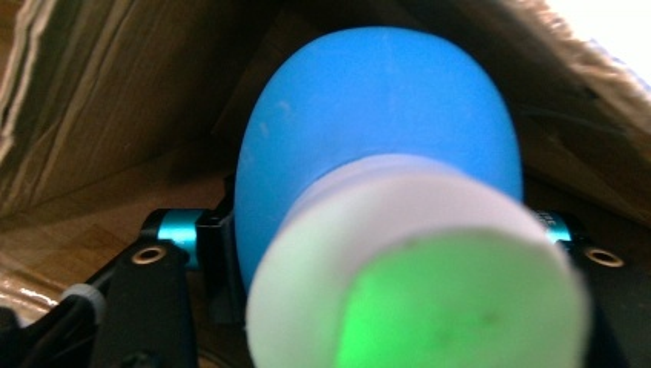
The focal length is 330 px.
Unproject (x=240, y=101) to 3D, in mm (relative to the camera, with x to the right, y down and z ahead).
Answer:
(-54, -52, 212)

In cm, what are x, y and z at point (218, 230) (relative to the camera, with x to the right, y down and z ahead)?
(-3.0, 1.3, 9.3)

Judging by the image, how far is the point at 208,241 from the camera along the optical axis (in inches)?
3.69

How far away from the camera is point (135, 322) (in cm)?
6.6

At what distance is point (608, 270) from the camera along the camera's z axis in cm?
8.0

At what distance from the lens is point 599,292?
74 mm

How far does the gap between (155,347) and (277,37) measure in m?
0.183

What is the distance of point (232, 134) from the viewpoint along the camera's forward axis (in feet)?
0.715

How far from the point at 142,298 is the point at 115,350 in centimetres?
1.3

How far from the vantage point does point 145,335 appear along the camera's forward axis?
2.49 inches

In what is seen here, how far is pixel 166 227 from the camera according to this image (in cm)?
9.5

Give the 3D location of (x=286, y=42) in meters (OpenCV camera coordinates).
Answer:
(-0.024, -0.086, 0.201)

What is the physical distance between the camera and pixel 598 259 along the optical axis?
0.083 metres

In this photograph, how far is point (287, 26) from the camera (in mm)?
198

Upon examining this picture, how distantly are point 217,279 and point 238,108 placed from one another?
0.468 feet
